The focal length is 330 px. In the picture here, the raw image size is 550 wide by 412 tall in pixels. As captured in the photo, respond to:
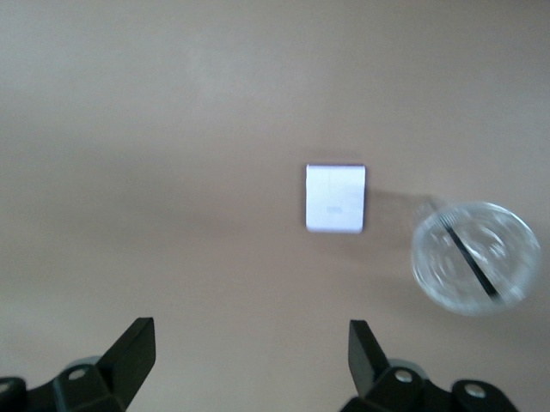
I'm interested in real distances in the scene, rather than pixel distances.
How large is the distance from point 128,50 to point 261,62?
0.200 m

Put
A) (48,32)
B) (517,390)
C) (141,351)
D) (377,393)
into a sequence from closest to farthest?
(377,393)
(141,351)
(517,390)
(48,32)

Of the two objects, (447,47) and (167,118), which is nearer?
(447,47)

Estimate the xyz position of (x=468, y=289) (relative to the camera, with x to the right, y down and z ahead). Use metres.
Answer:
(0.170, 0.073, 0.292)

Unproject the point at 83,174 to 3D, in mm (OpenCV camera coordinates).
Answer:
(-311, -53, 531)

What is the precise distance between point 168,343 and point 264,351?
16.9 cm

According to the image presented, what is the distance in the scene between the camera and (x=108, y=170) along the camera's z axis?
20.40 inches

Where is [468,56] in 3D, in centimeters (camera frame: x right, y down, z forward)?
(22.0, -17.4, 37.8)

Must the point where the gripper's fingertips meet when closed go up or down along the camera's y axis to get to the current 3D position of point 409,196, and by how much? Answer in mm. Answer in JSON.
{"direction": "up", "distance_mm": 73}

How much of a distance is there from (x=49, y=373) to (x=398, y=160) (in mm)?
743

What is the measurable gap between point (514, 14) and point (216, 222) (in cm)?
44.0

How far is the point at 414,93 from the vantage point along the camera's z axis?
398 mm

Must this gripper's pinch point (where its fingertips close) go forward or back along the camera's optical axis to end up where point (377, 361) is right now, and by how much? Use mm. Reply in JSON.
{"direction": "back", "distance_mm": 49}

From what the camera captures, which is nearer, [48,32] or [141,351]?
[141,351]

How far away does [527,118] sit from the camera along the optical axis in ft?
1.234

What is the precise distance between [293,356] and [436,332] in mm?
208

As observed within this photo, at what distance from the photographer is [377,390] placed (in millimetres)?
99

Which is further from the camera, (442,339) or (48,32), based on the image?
(48,32)

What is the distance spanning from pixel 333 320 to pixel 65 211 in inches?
18.46

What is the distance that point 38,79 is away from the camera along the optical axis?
0.516 meters

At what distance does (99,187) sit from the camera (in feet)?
1.735

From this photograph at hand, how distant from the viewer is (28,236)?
58.3cm

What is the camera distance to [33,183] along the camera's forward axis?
0.558 meters

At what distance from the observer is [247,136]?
457 mm

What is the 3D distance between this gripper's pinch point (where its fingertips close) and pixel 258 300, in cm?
34.9

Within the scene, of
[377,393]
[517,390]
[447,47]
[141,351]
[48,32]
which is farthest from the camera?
[48,32]

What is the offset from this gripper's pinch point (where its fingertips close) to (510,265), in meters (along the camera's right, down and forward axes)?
(0.209, -0.010, 0.116)
